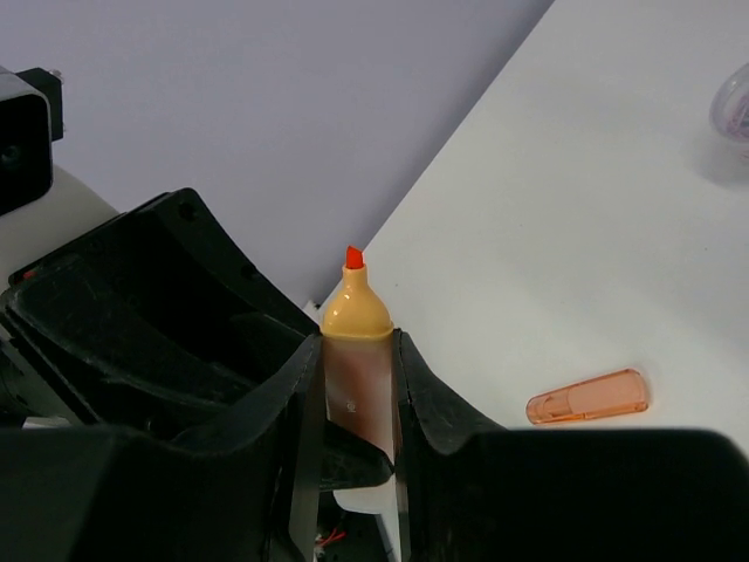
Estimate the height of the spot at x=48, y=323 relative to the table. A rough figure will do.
about 304 mm
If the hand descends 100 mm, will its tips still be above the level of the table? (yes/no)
yes
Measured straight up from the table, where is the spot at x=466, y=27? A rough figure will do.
about 59 mm
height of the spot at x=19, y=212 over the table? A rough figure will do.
about 325 mm
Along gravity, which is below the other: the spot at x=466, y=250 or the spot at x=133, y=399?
the spot at x=466, y=250
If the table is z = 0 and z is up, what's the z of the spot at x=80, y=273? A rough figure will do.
about 302 mm
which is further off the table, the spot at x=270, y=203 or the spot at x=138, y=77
the spot at x=138, y=77
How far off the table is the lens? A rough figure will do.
about 311 mm
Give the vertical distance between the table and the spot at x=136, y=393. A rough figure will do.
about 277 mm
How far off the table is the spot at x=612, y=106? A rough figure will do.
about 0 mm
